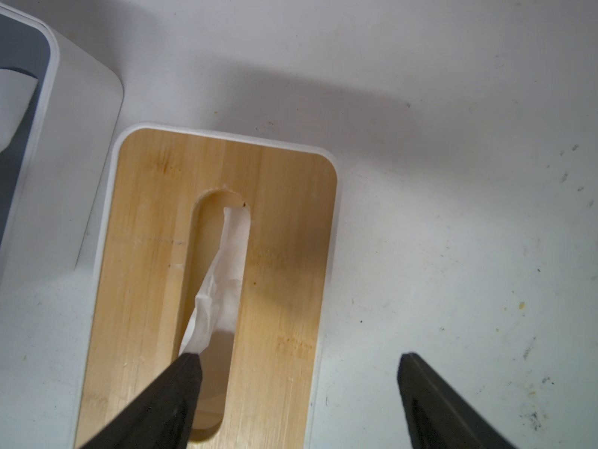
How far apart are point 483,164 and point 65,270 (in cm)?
36.9

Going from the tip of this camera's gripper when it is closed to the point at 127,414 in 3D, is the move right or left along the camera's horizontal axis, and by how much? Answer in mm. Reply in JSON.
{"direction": "left", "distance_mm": 45}

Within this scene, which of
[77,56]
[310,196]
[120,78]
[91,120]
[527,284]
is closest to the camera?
[310,196]

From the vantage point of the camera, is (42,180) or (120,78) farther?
(120,78)

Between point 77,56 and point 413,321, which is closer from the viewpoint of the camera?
point 77,56

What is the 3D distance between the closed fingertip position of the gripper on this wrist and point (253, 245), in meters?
0.049

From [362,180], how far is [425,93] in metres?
0.087

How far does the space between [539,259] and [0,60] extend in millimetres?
422

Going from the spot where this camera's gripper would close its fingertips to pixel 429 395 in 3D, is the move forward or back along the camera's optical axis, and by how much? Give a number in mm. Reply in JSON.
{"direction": "back", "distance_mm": 19}

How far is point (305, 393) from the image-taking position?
0.113 metres

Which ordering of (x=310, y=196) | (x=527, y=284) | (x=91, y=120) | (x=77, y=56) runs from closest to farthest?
1. (x=310, y=196)
2. (x=77, y=56)
3. (x=91, y=120)
4. (x=527, y=284)

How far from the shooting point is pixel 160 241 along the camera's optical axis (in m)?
0.112

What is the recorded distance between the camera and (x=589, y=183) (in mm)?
226

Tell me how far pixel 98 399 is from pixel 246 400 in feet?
0.223

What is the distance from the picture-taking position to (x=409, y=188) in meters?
0.222

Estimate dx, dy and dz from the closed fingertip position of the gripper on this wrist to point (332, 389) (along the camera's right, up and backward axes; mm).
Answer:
(32, -93, -139)

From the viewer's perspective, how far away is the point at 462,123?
0.219 meters

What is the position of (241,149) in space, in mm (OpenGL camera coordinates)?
(-26, 31, -111)

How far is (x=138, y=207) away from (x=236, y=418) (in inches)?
3.87

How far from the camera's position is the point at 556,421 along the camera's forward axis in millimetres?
244

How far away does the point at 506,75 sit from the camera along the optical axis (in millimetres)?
217

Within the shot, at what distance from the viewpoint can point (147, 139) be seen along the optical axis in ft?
0.365

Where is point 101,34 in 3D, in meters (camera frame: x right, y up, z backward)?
(-0.164, 0.147, -0.204)

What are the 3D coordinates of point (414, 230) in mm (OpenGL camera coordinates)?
(103, -5, -226)

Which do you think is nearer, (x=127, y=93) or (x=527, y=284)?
(x=127, y=93)

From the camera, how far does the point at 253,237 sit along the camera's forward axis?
0.112 meters

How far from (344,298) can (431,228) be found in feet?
0.319
